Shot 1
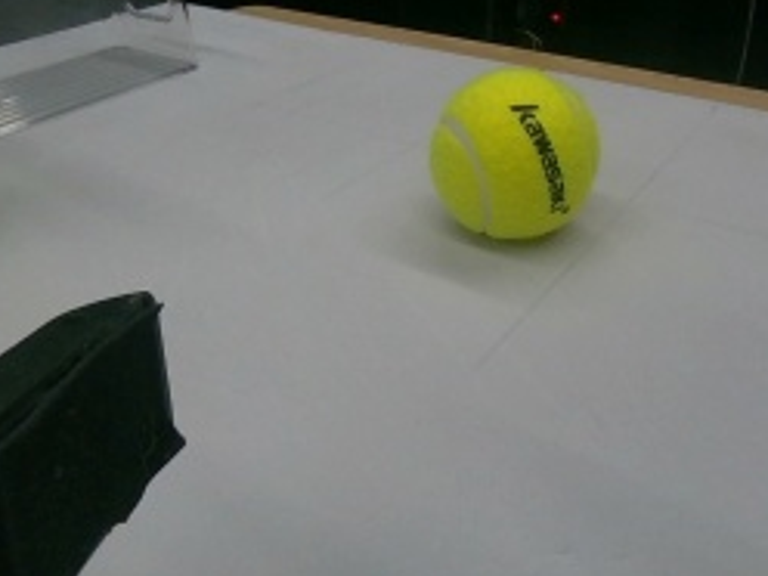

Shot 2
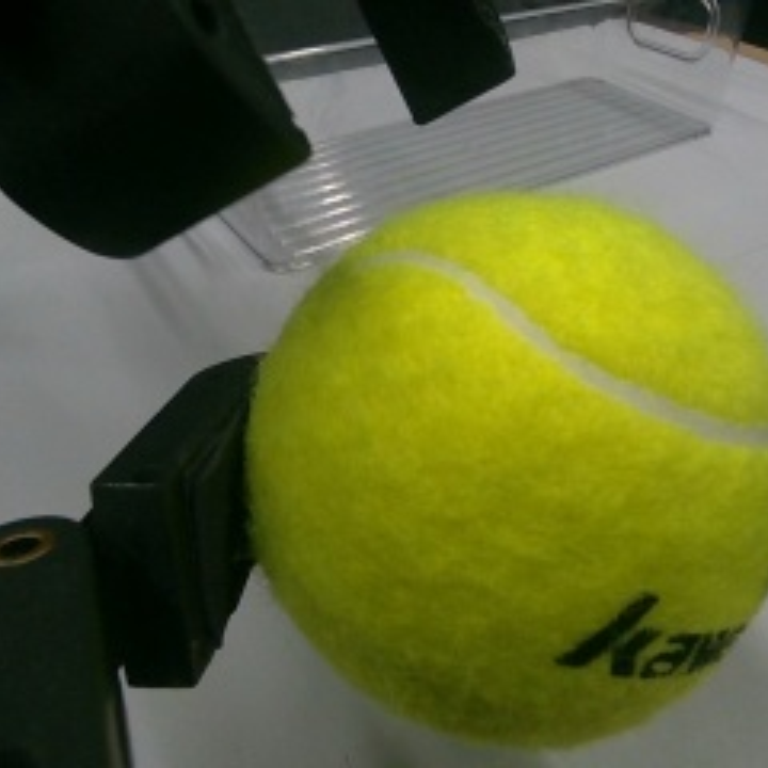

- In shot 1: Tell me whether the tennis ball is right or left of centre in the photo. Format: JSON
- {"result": "right"}
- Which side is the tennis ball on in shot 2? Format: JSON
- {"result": "right"}
